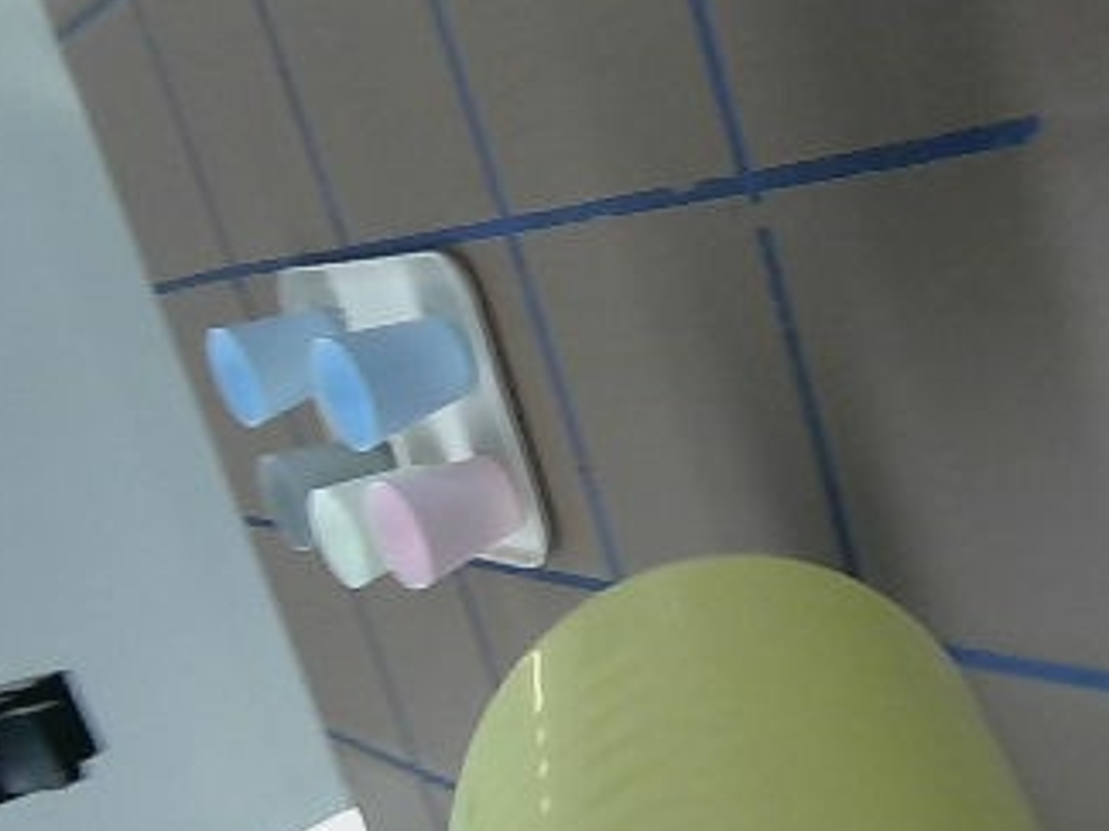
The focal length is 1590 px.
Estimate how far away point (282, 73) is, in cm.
111.2
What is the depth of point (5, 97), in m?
1.606
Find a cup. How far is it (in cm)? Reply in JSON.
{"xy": [381, 377], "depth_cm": 100.5}
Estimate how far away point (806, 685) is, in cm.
15.6
